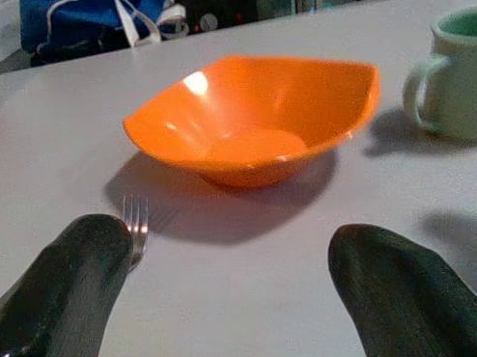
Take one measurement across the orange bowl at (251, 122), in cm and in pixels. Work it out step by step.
Actual span ≈ 18.4 cm
Endpoints: (123, 122), (369, 122)
Apparent span = 369 - 123 = 246 px
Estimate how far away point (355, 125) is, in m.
0.259
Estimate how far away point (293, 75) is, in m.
0.367
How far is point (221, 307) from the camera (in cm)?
23.6
